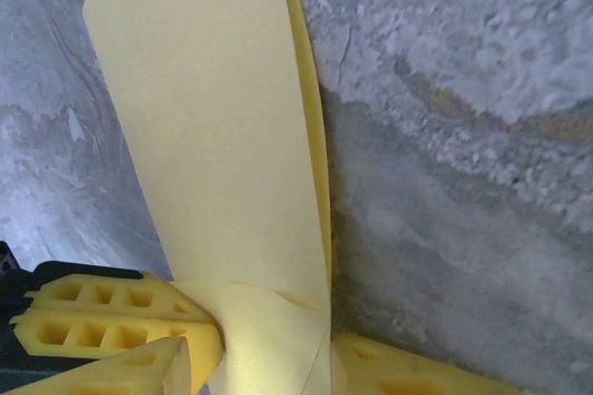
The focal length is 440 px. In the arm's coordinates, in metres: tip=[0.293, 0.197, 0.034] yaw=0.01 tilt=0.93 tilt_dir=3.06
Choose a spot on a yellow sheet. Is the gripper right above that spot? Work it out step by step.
Yellow sheet: pixel (203, 49)
Where the gripper would land: (319, 319)
Offset right in the image ≈ -0.041 m
Offset up in the image ≈ 0.059 m
Image right, in the arm's axes = (cos(yaw), sin(yaw)) = (cos(0.01), sin(0.01)) = (1.000, 0.010)
Image up, in the arm's axes = (-sin(yaw), cos(yaw)) = (-0.010, 1.000)
Move = offset right * image right + offset up * image up = -0.041 * (1.000, 0.010) + 0.059 * (-0.010, 1.000) = (-0.042, 0.059) m
Goal = tip + move = (0.293, 0.197) + (-0.042, 0.059) = (0.251, 0.256) m
Distance to move = sqrt((-0.042)^2 + 0.059^2) = 0.072 m
Lined up (within 0.02 m)? 0.072 >= 0.02, so no
